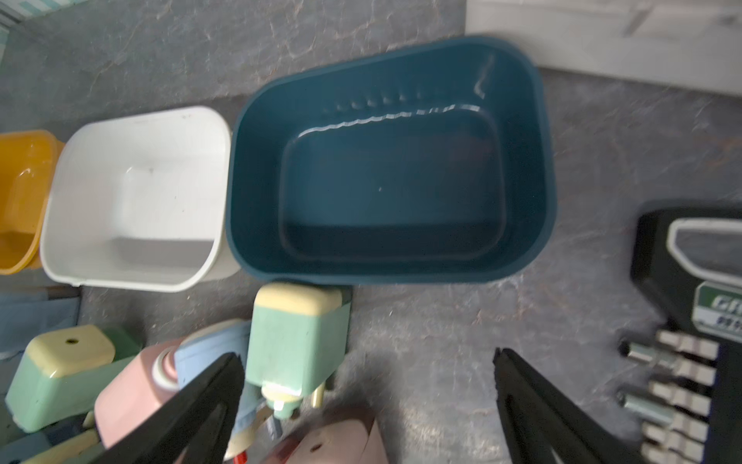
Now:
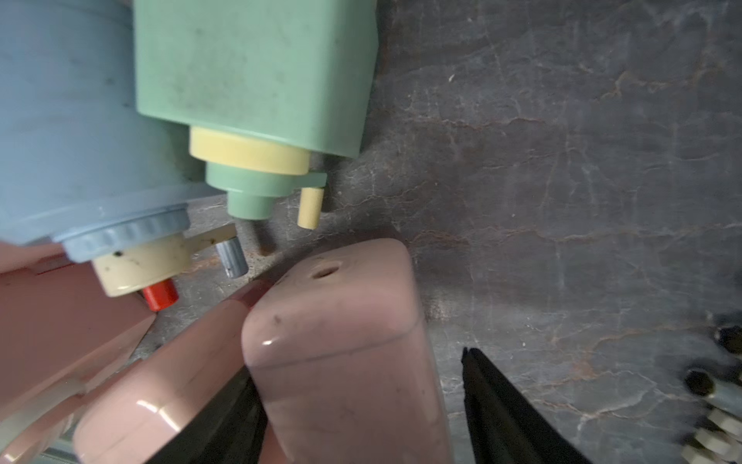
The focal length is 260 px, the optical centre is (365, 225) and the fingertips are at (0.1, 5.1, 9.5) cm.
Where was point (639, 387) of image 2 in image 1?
out of view
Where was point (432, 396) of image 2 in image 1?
out of view
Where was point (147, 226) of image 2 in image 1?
[240, 424]
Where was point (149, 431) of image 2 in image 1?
out of view
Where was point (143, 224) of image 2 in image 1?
[239, 423]
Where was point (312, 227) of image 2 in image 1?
[318, 407]
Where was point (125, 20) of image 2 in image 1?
[245, 335]
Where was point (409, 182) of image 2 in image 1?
[375, 372]
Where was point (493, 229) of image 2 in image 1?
[427, 403]
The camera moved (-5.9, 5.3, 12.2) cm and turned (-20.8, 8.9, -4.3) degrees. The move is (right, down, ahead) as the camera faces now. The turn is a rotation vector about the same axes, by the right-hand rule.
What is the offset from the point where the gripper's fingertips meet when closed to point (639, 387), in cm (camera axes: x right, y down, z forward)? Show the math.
Match in image 1: out of view, so can't triangulate
Estimated depth ≈ 14.1 cm
Right of the camera ≈ 14.9 cm
Down from the camera ≈ 8.3 cm
Offset = (right, down, depth) - fingertips = (14.9, 8.3, 14.1) - (0.1, 5.1, 9.5) = (14.8, 3.2, 4.6) cm
Between the fingers? no
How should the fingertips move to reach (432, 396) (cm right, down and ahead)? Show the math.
Match in image 1: out of view, so can't triangulate
Estimated depth ≈ 7.1 cm
Right of the camera ≈ 1.8 cm
Down from the camera ≈ 4.4 cm
Offset = (right, down, depth) - fingertips = (1.8, 4.4, 7.1) - (0.1, 5.1, 9.5) = (1.7, -0.7, -2.4) cm
Between the fingers? maybe
